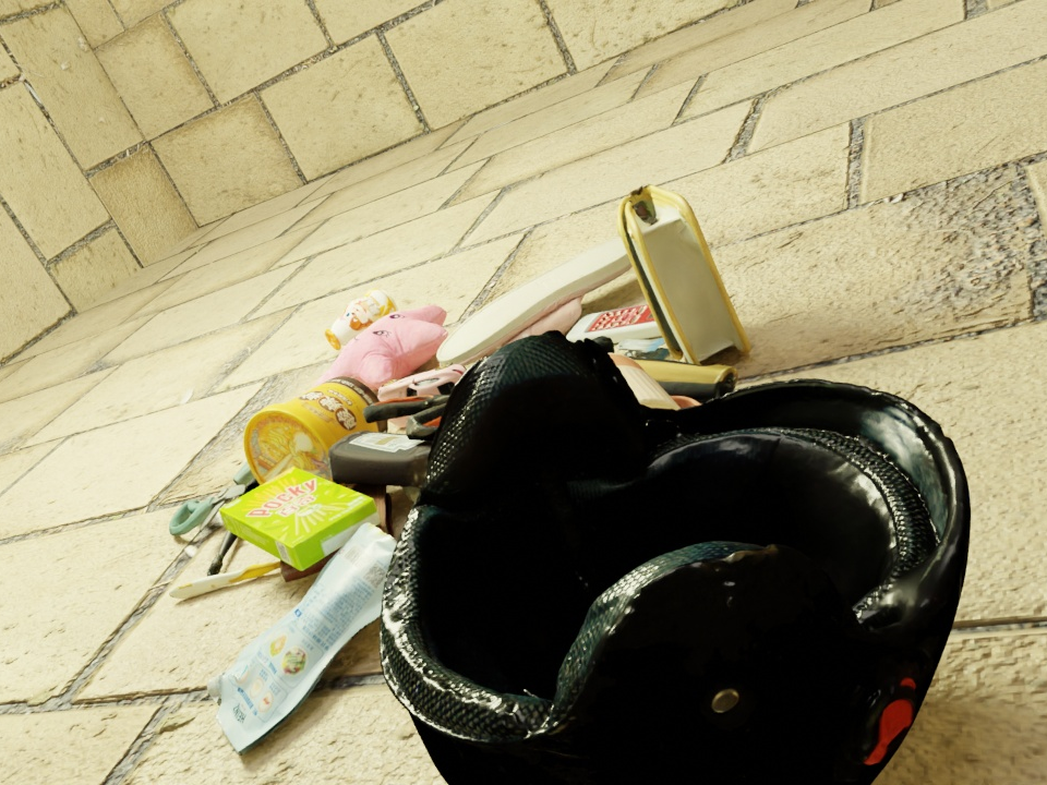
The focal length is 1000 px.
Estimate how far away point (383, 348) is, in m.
1.224
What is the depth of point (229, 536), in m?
1.060
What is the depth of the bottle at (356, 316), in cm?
145.7
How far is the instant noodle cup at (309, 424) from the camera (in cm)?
104.8
